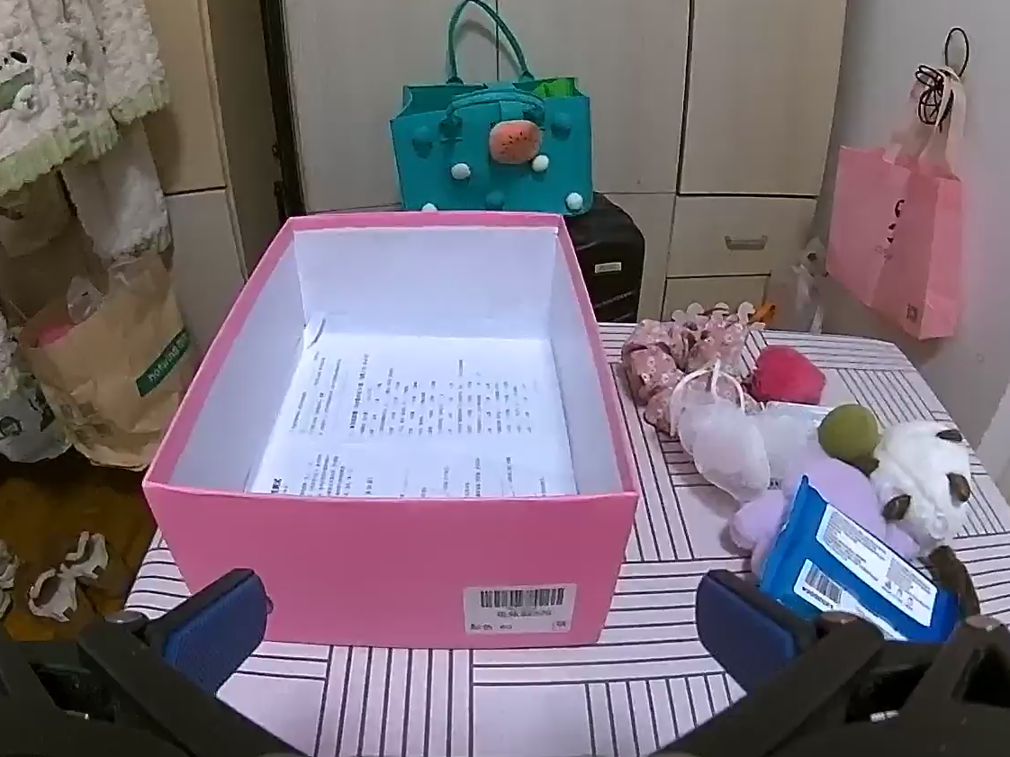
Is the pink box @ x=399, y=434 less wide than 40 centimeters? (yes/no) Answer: yes
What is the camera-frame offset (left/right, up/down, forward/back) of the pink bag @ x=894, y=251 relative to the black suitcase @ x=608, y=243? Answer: 47.1 centimeters right, 0.5 centimeters down, 10.8 centimeters back
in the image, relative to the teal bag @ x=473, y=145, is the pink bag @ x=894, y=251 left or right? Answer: right
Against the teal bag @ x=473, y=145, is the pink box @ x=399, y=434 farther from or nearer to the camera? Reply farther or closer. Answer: closer
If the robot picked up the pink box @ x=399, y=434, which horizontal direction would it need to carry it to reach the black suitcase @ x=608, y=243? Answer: right
